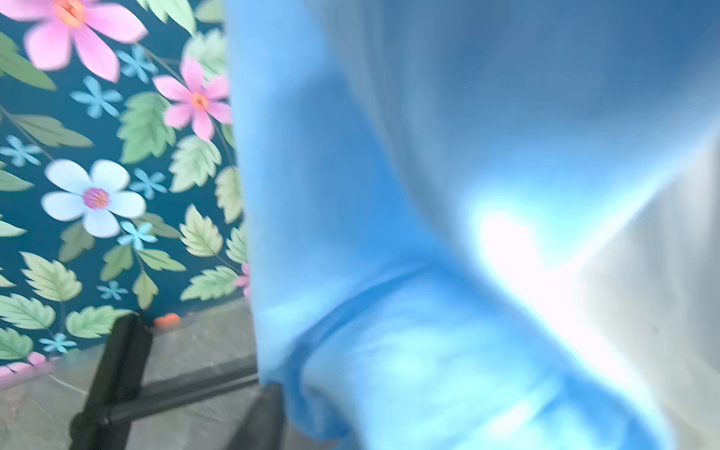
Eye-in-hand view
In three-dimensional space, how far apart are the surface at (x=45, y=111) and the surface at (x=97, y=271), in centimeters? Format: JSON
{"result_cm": 18}
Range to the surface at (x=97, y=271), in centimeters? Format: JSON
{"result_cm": 38}
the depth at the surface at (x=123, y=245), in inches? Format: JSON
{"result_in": 15}
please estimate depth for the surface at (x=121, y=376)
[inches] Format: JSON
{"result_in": 14}
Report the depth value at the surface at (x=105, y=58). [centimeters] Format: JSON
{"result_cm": 27}
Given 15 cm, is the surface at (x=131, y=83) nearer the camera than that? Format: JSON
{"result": false}
